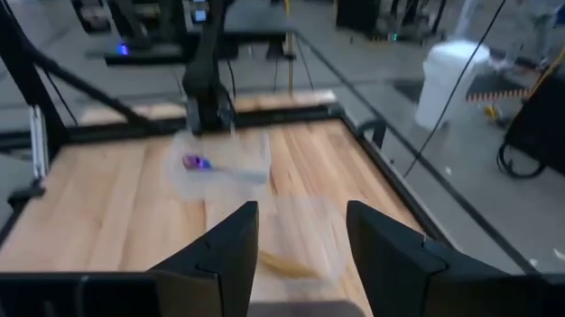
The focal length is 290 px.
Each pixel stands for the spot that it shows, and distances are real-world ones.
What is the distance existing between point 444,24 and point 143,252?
533.8cm

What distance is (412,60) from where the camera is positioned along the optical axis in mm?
3829

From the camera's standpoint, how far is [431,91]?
7.614 ft

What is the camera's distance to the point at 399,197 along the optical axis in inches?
24.36

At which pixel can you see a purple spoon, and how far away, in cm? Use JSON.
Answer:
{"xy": [195, 163], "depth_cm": 64.0}

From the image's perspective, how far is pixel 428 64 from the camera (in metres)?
2.294

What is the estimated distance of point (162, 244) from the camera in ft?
1.643

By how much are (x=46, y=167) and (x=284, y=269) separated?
573 mm

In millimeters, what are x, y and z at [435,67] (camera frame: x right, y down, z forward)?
(1163, -689, 2233)

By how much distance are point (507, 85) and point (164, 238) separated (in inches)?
156.28

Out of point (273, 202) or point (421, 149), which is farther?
point (421, 149)

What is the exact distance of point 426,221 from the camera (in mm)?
553

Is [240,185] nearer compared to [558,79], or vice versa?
[240,185]

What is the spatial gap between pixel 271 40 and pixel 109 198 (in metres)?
0.846

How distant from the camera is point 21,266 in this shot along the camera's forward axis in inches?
17.93

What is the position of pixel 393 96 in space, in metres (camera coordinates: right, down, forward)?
(1.112, -0.616, 2.937)

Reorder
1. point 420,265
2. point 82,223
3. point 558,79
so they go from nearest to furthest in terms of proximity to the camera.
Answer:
point 420,265 < point 82,223 < point 558,79

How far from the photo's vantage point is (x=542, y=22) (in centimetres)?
374.0
